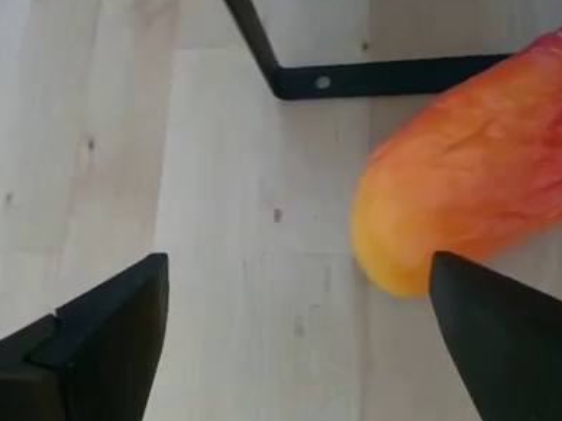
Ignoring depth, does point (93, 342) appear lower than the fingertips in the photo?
yes
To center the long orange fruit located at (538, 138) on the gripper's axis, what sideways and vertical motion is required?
right: 7.5 centimetres, up: 2.1 centimetres
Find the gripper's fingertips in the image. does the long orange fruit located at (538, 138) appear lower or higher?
higher
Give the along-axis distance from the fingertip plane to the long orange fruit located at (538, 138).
4.0 centimetres
